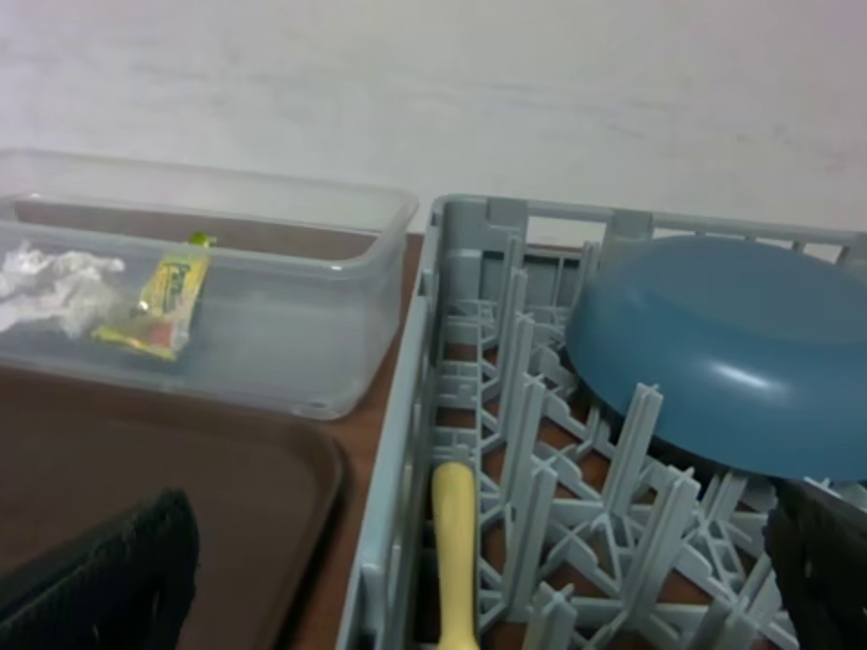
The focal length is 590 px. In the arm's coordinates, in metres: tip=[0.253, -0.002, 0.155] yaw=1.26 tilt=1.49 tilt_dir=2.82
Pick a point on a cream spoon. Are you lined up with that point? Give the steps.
Cream spoon: at (454, 531)
Where the gripper would land if lowered straight down: below the picture
Gap right in the picture ≈ 0.001 m
Gap up in the picture ≈ 0.121 m
Picture right, in the arm's axes = (cos(yaw), sin(yaw)) = (cos(1.26), sin(1.26)) = (0.306, 0.952)
Picture up, in the arm's axes = (-sin(yaw), cos(yaw)) = (-0.952, 0.306)
Move = gap right × picture right + gap up × picture up = 0.001 × (0.306, 0.952) + 0.121 × (-0.952, 0.306) = (-0.115, 0.038) m
Target = tip + move = (0.253, -0.002) + (-0.115, 0.038) = (0.138, 0.036) m
Length of the move = √((-0.115)² + 0.038²) = 0.121 m
Lined up (within 0.02 m)? 0.121 ≥ 0.02, so no
